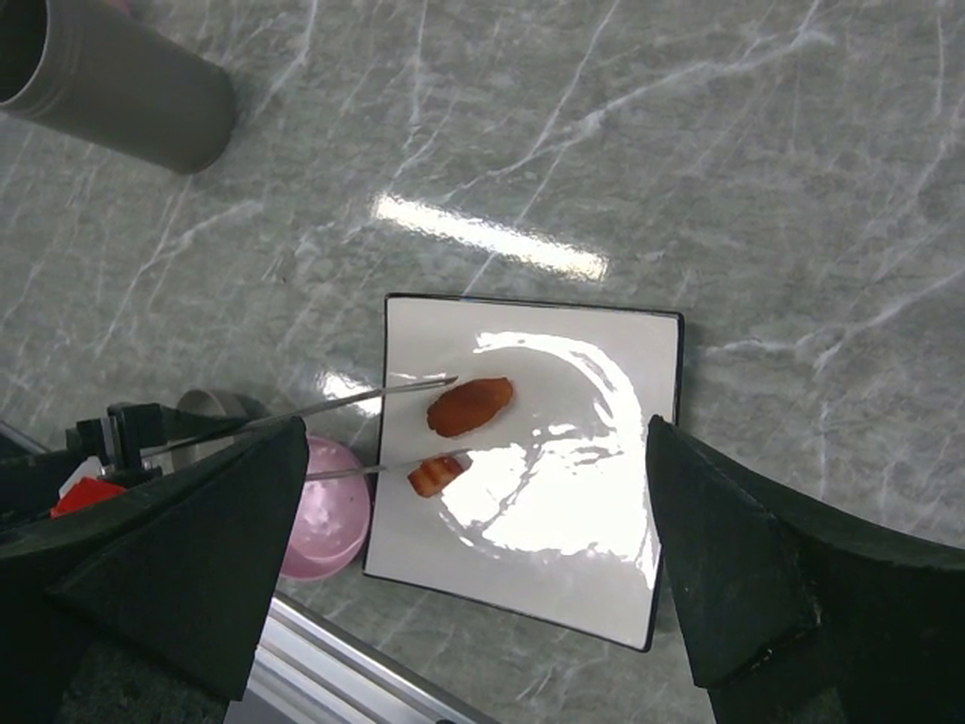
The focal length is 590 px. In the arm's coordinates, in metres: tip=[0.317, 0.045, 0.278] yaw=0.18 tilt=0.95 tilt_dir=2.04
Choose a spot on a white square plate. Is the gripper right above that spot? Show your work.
White square plate: pixel (540, 531)
Spot straight below the gripper: (634, 394)
Gap right in the image ≈ -0.065 m
Gap up in the image ≈ -0.096 m
Image right, in the arm's axes = (cos(yaw), sin(yaw)) = (cos(0.18), sin(0.18)) = (0.984, 0.179)
Image up, in the arm's axes = (-sin(yaw), cos(yaw)) = (-0.179, 0.984)
Move = gap right × image right + gap up × image up = -0.065 × (0.984, 0.179) + (-0.096) × (-0.179, 0.984) = (-0.047, -0.106) m
New position = tip + move = (0.317, 0.045) + (-0.047, -0.106) = (0.270, -0.061) m
Length of the move = √((-0.047)² + (-0.106)²) = 0.116 m
Lined up (within 0.02 m)? 0.116 ≥ 0.02, so no
